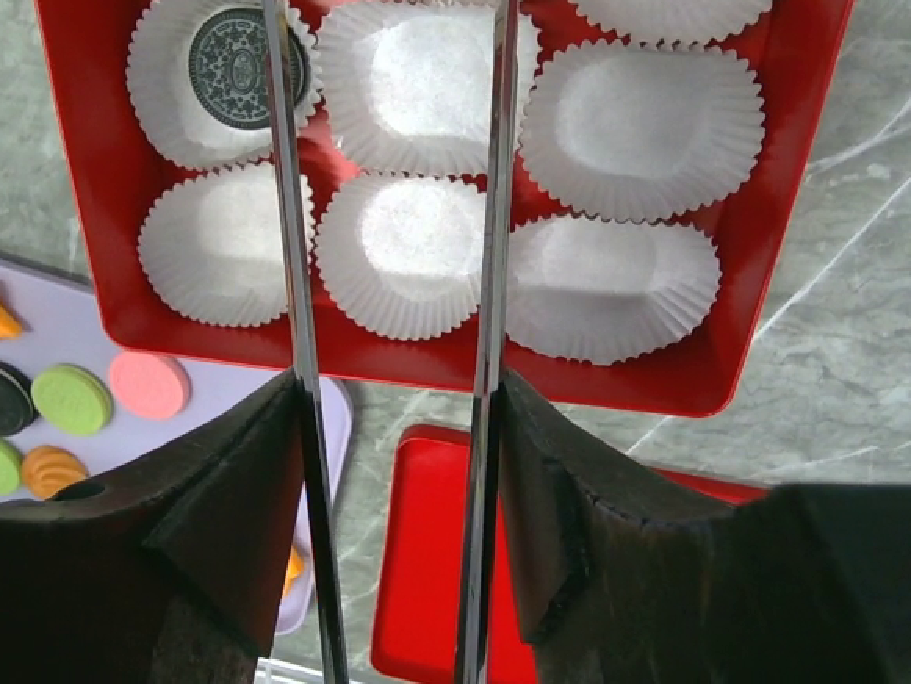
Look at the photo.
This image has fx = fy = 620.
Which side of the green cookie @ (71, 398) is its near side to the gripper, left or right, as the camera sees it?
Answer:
Right.
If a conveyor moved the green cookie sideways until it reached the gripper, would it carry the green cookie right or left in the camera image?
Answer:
Right.
